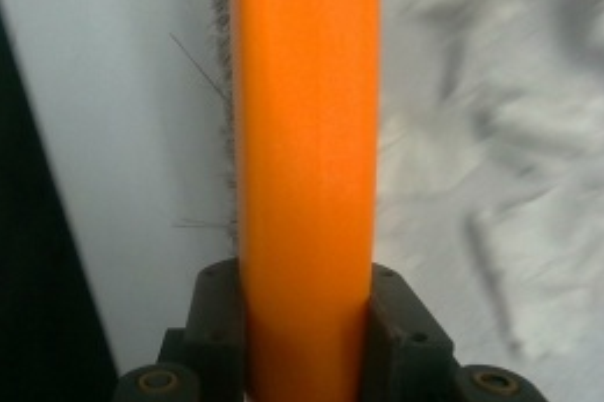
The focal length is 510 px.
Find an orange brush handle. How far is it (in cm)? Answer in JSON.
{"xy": [303, 36], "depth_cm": 7.6}
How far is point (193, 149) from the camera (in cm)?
17.3
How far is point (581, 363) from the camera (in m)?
0.166
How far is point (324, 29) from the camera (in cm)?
7.5
